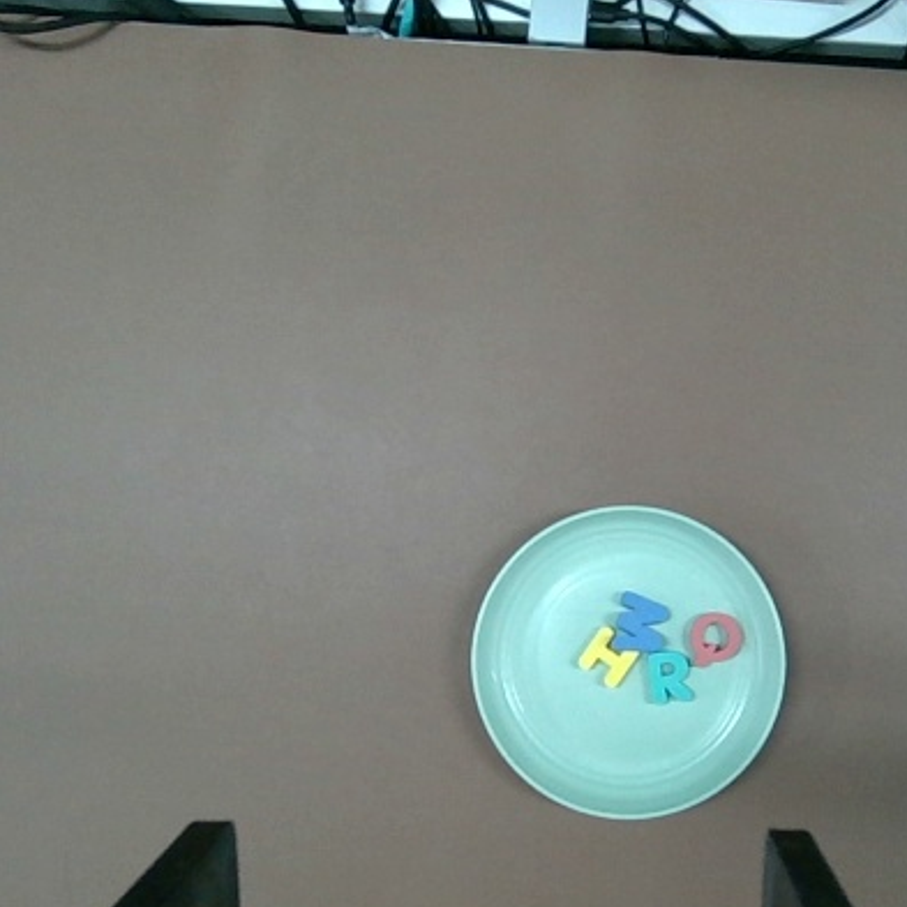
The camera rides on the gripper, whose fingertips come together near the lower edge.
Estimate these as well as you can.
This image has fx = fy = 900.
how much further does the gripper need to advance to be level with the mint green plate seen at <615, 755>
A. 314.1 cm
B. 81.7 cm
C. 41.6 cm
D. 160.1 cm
C.

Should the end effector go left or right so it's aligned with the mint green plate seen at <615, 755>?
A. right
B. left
A.

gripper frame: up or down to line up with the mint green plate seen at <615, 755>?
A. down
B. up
A.

